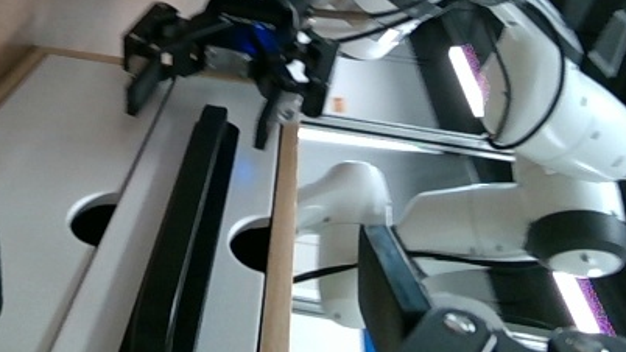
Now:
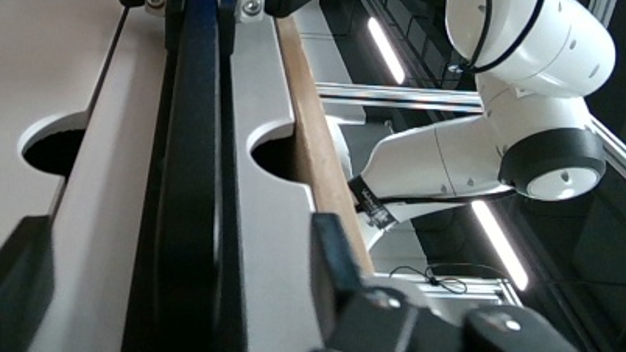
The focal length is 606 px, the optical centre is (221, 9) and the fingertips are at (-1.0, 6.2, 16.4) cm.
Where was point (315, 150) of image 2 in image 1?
[276, 246]
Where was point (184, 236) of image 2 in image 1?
[153, 311]
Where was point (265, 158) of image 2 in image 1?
[243, 244]
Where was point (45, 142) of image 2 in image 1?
[89, 212]
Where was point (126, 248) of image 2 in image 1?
[125, 314]
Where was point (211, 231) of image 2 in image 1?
[169, 312]
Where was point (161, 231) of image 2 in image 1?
[139, 307]
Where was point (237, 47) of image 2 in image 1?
[244, 141]
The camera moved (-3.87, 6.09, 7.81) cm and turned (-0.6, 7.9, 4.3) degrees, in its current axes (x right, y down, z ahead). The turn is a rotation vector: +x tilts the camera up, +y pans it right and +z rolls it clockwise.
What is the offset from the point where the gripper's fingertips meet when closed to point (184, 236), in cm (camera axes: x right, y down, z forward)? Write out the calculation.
Match in image 1: (153, 311)
Lens distortion: small
Without the rotation = (153, 311) rotated by (0.6, -7.9, -4.3) degrees = (91, 317)
Parallax in x = 91 − 184 = -93 px
Pixels from centre = 91 − 221 = -130 px
Depth = (focal length × move right − pixels from centre × move ahead) ÷ parallax = (606 × (-3.87) − (-130) × 7.81) ÷ (-93) = (-2345.22 − (-1015.3)) ÷ (-93) = -1329.92 ÷ (-93) = 14.3 cm
Right of the camera = (x − centre x) × depth ÷ focal length = (184 − 221) × 14.3 ÷ 606 = -0.9 cm
Down from the camera = (y − centre y) × depth ÷ focal length = (236 − 9) × 14.3 ÷ 606 = 5.4 cm
Offset = (right, down, depth) − fingertips = (-0.9, 5.4, 14.3) − (-1.0, 6.2, 16.4) = (0.1, -0.8, -2.1) cm
If I closed now, would that point be between the fingertips? maybe
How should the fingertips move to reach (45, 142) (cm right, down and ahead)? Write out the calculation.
Match in image 1: (89, 212)
Lens distortion: small
Without the rotation = (89, 212) rotated by (0.6, -7.9, -4.3) degrees = (15, 226)
Parallax in y = 226 − 142 = 84 px
Pixels from centre = 226 − 9 = 217 px
Depth = (focal length × move down − pixels from centre × move ahead) ÷ parallax = (606 × 6.09 − 217 × 7.81) ÷ 84 = (3690.54 − 1694.77) ÷ 84 = 1995.77 ÷ 84 = 23.8 cm
Right of the camera = (x − centre x) × depth ÷ focal length = (45 − 221) × 23.8 ÷ 606 = -6.9 cm
Down from the camera = (y − centre y) × depth ÷ focal length = (142 − 9) × 23.8 ÷ 606 = 5.2 cm
Offset = (right, down, depth) − fingertips = (-6.9, 5.2, 23.8) − (-1.0, 6.2, 16.4) = (-5.9, -1.0, 7.4) cm
If I closed now, would that point be between the fingertips? no
